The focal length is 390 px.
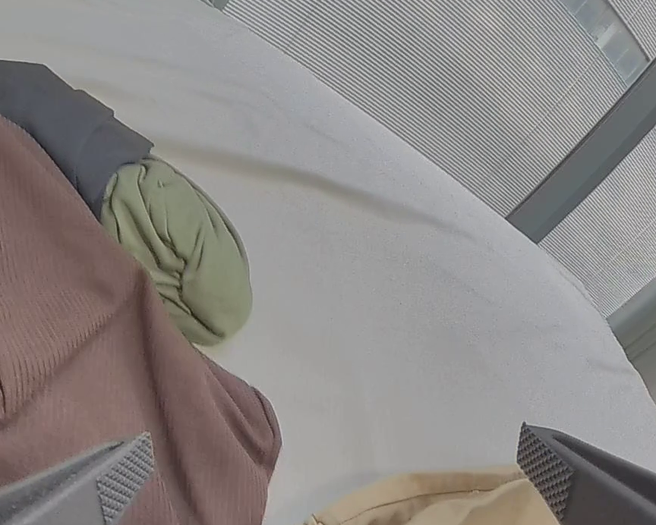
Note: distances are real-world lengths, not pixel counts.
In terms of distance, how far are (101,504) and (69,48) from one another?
1.462 feet

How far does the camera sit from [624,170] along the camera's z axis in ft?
4.064

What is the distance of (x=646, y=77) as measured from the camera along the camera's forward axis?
108.8cm

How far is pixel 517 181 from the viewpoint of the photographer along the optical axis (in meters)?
1.391

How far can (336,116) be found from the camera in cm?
78.7

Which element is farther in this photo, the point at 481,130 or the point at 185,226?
the point at 481,130

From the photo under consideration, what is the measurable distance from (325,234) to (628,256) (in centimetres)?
170.4

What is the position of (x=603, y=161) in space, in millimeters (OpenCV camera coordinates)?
(971, -343, 1183)

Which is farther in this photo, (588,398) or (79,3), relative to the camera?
(588,398)

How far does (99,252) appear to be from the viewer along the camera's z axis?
181 millimetres

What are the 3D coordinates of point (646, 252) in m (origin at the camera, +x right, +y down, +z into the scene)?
(1.424, -0.028, 1.463)

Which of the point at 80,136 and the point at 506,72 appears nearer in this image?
the point at 80,136

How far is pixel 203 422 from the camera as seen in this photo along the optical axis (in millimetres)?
177

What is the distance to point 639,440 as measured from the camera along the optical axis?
623 millimetres

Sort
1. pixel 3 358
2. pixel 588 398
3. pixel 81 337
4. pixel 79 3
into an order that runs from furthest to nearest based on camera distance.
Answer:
pixel 588 398, pixel 79 3, pixel 81 337, pixel 3 358

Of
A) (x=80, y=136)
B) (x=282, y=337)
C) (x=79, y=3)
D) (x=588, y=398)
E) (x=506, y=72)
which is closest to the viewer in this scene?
(x=80, y=136)

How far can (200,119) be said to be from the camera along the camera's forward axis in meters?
0.407

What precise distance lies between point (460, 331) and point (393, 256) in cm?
12.2

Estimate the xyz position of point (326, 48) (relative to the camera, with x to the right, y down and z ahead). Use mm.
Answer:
(-3, -645, 1084)

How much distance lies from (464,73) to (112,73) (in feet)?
3.633

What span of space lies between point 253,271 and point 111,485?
0.239 metres

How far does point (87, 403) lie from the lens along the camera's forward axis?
0.141 m

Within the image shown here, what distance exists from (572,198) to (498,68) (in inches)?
21.27
